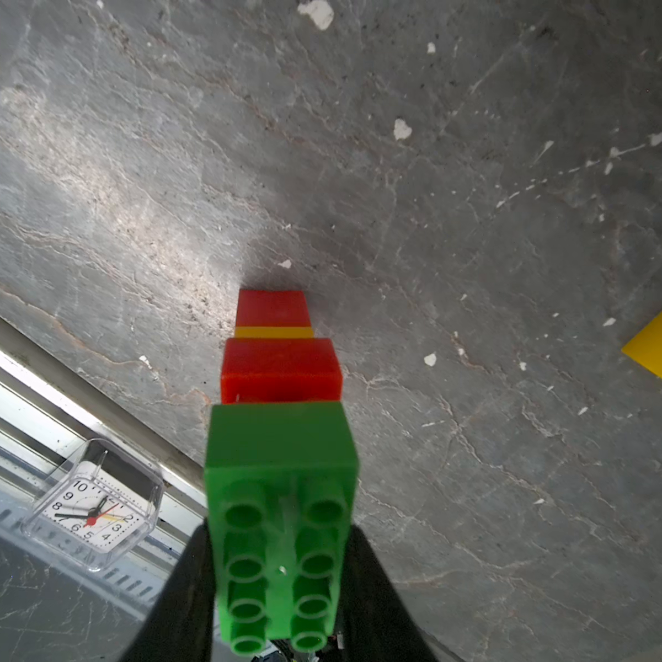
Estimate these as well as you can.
The approach depth from the fingertips to the clock at pixel (93, 516) is about 8.6 centimetres.
To line the gripper up with the clock at pixel (93, 516), it needs to move 11.1 centimetres to the left.
The in-plane displacement between the gripper axis and the green brick at pixel (281, 453) amounts to 0.1 centimetres to the left and 3.4 centimetres up.
The estimated depth of the green brick at pixel (281, 453) from the camera is 7.5 centimetres.
